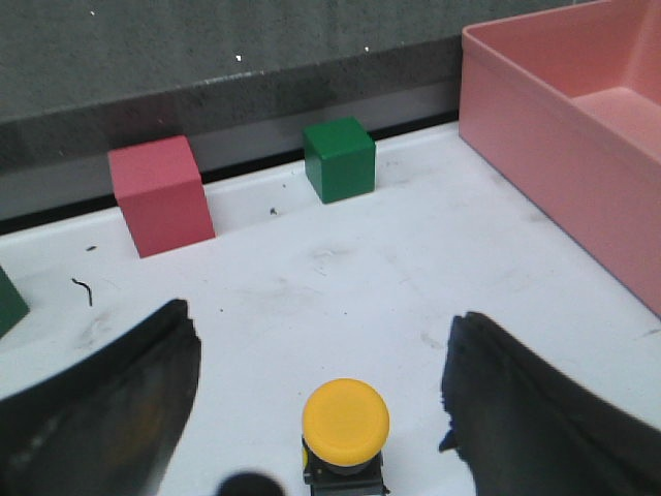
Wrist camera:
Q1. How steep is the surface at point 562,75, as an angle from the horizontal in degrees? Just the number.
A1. 89

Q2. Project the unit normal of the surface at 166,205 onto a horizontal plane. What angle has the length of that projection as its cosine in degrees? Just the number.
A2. 1

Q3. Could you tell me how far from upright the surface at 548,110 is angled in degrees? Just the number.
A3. 4

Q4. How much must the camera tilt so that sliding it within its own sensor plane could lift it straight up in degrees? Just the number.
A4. 45

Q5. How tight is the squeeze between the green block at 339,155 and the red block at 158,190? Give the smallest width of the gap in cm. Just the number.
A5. 9.1

